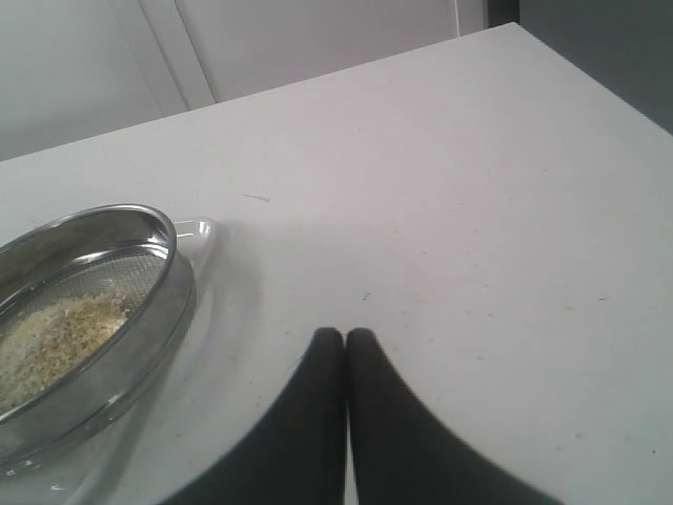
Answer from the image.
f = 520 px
What is the remaining forward travel for the fingers to reach the tray seen at column 201, row 233? Answer in a sentence. Answer: That'd be 12.8 inches.
Sideways distance, fingertips to the sieve seen at column 159, row 315? Tell me briefly. Answer: From here, 4.2 inches left.
What is the depth gap between the gripper fingertips and the sieve seen at column 159, row 315, along the approach direction only? Tell me briefly. Answer: Roughly 7.1 inches ahead of the tips.
How far must the arm move sideways so the gripper is aligned with the tray seen at column 201, row 233? Answer in a sentence. Answer: It comes to 4.5 inches left.
